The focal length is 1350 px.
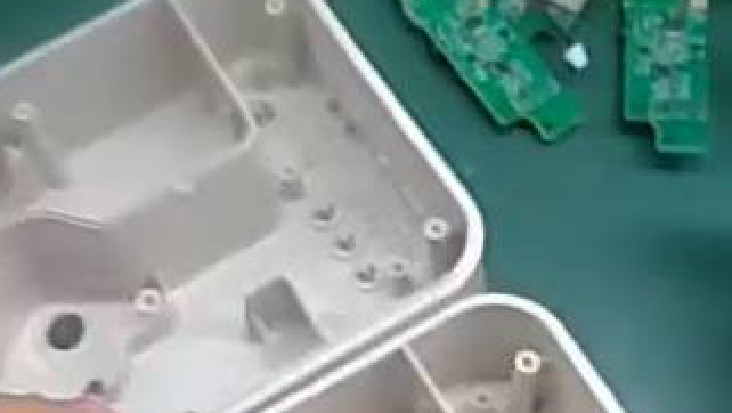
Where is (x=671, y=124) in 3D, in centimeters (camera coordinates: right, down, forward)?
(8.5, -2.3, 38.1)

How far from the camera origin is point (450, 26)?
39.8 cm

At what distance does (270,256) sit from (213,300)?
0.02 meters

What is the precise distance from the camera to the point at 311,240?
30.3 cm

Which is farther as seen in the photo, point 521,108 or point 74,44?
point 521,108

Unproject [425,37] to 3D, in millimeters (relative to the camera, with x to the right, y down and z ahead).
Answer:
(17, -50, 398)

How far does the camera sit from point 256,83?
0.32 metres

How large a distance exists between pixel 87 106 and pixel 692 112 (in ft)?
0.56

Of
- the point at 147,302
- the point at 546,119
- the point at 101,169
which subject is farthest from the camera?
the point at 546,119

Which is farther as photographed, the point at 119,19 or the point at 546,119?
the point at 546,119

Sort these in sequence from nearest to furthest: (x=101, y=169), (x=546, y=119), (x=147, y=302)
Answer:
(x=147, y=302) < (x=101, y=169) < (x=546, y=119)

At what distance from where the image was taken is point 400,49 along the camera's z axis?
1.322 ft

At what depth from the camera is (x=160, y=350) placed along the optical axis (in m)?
0.29

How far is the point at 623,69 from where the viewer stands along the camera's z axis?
0.40 meters

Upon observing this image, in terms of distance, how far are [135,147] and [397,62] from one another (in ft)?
0.34

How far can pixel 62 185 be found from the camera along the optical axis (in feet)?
1.05

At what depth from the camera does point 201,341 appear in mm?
294

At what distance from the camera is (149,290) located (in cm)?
29.2

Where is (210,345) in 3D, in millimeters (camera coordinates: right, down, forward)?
(-34, 30, 293)

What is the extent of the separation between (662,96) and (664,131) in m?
0.01
